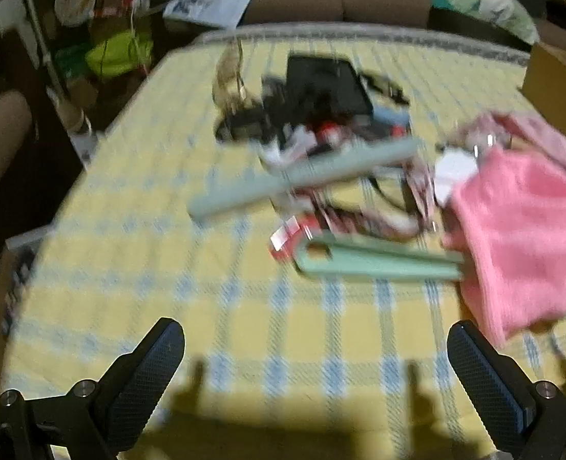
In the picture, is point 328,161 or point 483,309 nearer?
point 483,309

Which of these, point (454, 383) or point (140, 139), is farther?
point (140, 139)

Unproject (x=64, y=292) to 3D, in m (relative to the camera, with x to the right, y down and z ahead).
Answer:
(-0.154, 0.042, 0.179)

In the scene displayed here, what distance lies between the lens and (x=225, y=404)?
133mm

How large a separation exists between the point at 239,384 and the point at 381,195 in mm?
149

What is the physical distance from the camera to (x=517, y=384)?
0.190 feet

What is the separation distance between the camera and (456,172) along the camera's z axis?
203 mm

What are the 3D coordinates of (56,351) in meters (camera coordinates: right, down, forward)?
(-0.146, 0.075, 0.152)

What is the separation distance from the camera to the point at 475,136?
0.215 m

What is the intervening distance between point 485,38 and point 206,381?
121.6 cm

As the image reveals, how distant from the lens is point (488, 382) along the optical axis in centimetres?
6.7

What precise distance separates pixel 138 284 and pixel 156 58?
1192 mm

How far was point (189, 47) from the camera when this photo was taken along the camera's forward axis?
45.1 cm

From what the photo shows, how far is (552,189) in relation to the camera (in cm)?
13.8

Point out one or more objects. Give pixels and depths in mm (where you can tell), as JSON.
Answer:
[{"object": "crumpled pink cloth", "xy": [538, 229], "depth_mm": 121}, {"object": "black case", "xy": [326, 85]}]

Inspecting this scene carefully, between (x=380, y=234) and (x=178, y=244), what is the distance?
0.127 m

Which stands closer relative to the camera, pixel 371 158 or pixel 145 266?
pixel 145 266

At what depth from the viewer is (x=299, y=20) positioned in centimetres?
85.0
